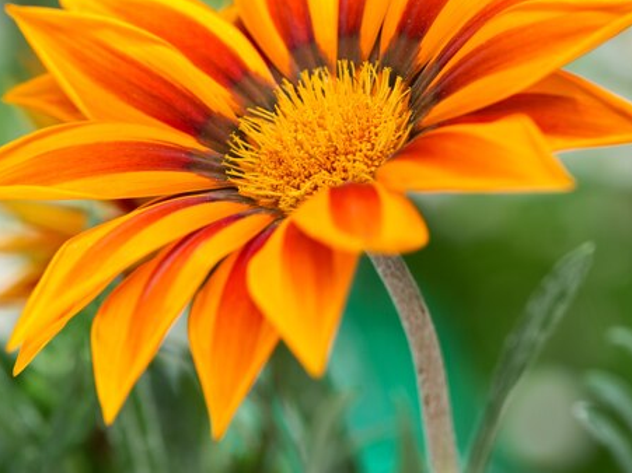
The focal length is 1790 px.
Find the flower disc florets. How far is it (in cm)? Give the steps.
Position in the image: (320, 135)
Edge pixels: (230, 181), (407, 88)
Apparent size = √((407 - 230)² + (181 - 88)²) = 200 px
Real size ≈ 2.2 cm
Depth = focal length · real size / apparent size = 1790 · 2.2 / 200 = 19.7 cm
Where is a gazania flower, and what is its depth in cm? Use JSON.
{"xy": [306, 116], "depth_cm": 19.7}
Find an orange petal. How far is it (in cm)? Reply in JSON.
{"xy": [84, 167], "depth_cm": 18.4}
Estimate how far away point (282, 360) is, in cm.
21.4
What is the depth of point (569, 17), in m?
0.171
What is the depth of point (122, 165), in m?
0.185
